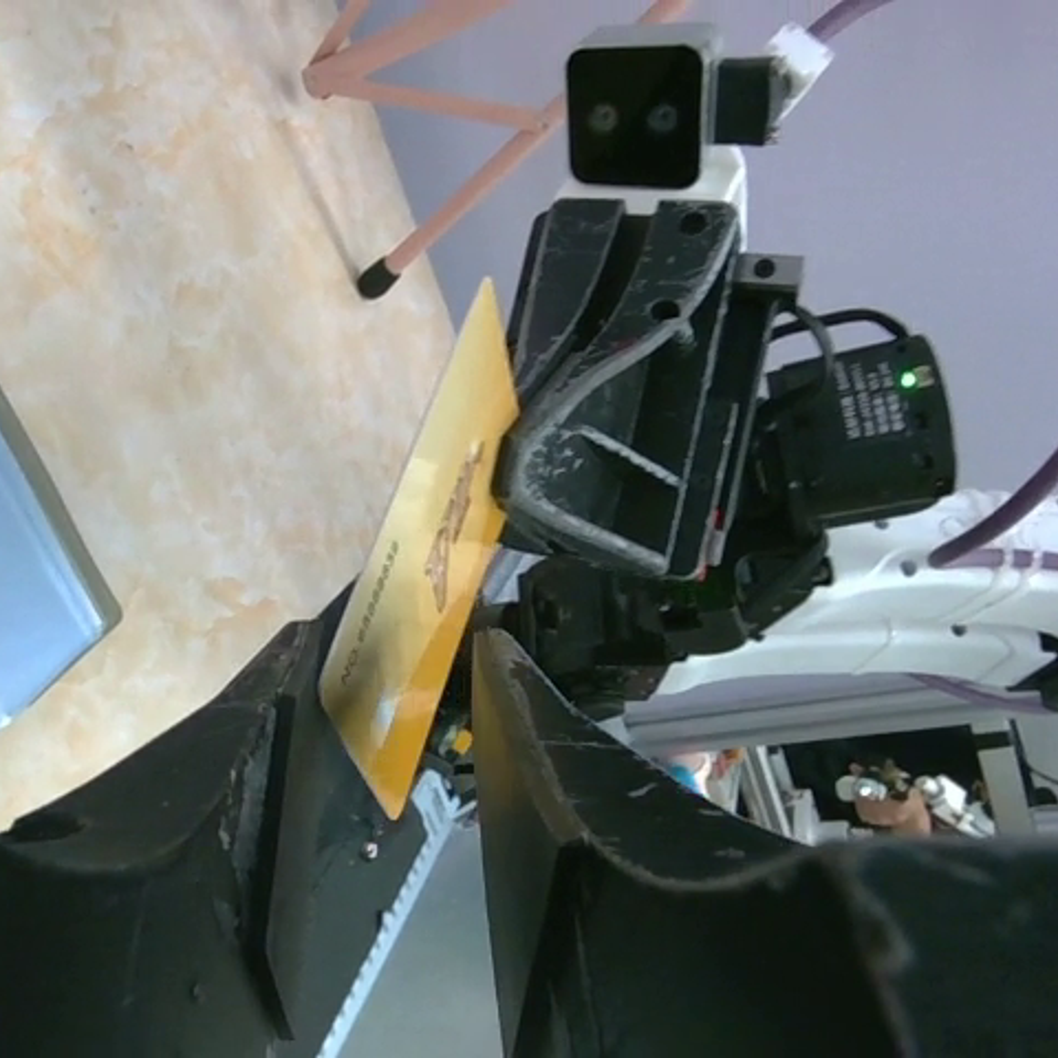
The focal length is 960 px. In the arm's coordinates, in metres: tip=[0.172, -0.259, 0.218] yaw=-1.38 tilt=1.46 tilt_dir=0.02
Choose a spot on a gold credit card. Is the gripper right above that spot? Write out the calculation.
Gold credit card: at (419, 583)
Going straight down, the gripper lands at: (358, 660)
Error right in the picture ≈ 0.012 m
Error up in the picture ≈ 0.018 m
Picture right, in the arm's axes = (cos(yaw), sin(yaw)) = (cos(-1.38), sin(-1.38)) = (0.190, -0.982)
Picture up, in the arm's axes = (-sin(yaw), cos(yaw)) = (0.982, 0.190)
Move = error right * picture right + error up * picture up = 0.012 * (0.190, -0.982) + 0.018 * (0.982, 0.190) = (0.020, -0.008) m
Goal = tip + move = (0.172, -0.259) + (0.020, -0.008) = (0.192, -0.267) m
Distance to move = sqrt(0.020^2 + (-0.008)^2) = 0.022 m
Lined up (within 0.02 m)? 0.022 >= 0.02, so no
